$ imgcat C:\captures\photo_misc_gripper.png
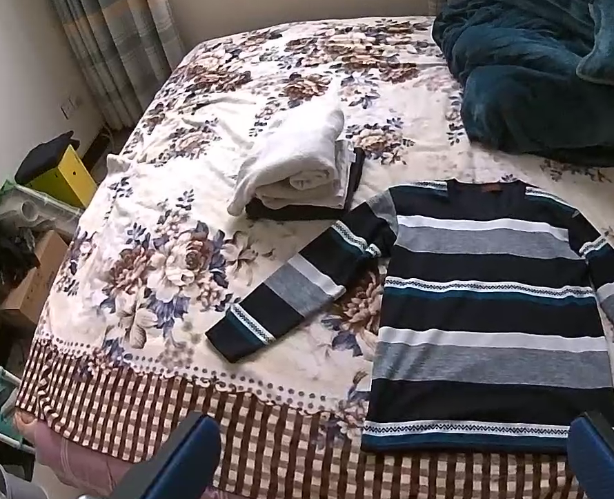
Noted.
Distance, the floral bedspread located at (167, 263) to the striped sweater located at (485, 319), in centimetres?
73.1 centimetres.
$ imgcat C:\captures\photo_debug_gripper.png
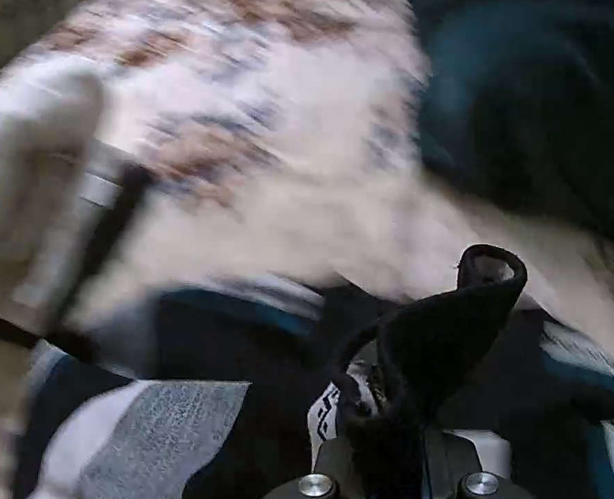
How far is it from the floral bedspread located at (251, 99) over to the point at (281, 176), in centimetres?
16.4 centimetres.
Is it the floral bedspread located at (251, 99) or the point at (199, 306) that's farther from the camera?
The floral bedspread located at (251, 99).
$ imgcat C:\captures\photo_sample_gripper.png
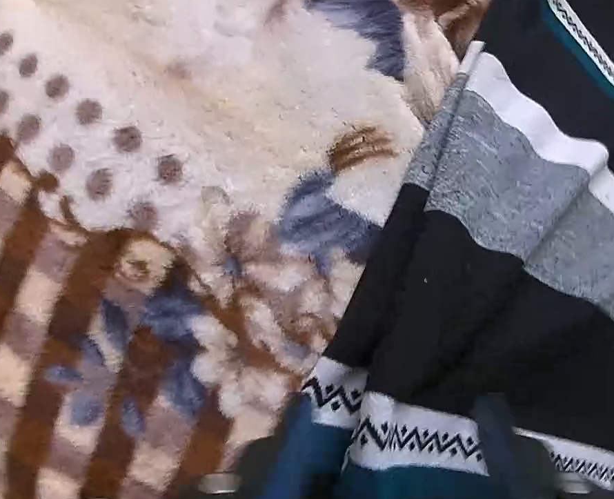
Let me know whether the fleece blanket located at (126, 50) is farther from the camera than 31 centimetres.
Nope.
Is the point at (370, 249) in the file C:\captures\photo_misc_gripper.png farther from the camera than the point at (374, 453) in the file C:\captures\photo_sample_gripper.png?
Yep.
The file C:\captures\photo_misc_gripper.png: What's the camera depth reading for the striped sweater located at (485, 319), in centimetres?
71.3 centimetres.
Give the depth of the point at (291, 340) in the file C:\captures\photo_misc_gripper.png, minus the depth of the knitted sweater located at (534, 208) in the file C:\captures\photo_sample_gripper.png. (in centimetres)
61.5 centimetres.
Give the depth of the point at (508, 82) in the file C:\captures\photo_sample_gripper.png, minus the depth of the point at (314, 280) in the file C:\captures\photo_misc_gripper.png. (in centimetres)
-66.7 centimetres.
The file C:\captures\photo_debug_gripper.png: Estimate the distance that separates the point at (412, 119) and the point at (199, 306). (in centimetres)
32.4 centimetres.
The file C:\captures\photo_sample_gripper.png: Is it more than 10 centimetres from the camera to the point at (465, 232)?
Yep.
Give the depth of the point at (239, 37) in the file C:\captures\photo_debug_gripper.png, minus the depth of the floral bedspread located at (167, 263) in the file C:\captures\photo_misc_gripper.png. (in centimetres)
-32.4 centimetres.
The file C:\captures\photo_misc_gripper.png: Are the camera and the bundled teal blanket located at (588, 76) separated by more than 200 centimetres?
Nope.
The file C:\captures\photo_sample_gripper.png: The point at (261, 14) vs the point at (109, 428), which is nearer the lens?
The point at (109, 428).
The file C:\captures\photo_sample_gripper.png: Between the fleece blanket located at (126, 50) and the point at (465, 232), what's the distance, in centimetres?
15.9 centimetres.
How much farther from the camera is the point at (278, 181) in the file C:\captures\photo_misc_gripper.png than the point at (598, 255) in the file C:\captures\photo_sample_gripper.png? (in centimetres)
74.2 centimetres.
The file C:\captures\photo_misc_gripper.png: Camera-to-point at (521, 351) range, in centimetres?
65.8 centimetres.
